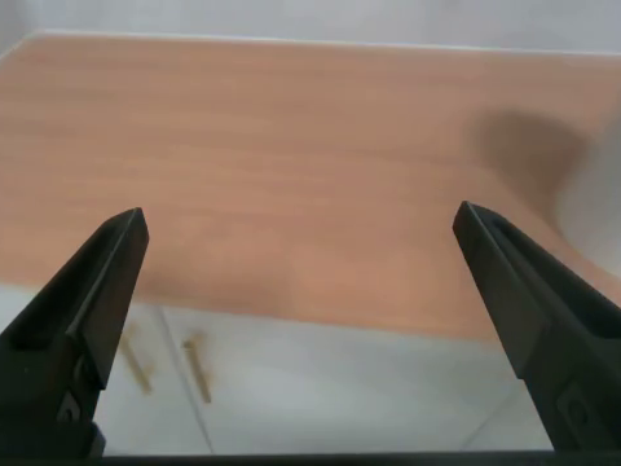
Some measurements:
### Okay, the spot at <201, 89> versus the spot at <201, 360>: which one's closer to the camera?
spot at <201, 360>

### Do you think the spot at <507, 172> or the spot at <595, 175> is closer to the camera?
spot at <595, 175>

### Next, the distance between the spot at <130, 365> and the spot at <201, 89>. (in cm) No need to be exact. Digits only.
42

### What's the spatial distance between the spot at <201, 360> and the spot at <250, 198> (cm)? No need to be exact. Digits only.
20

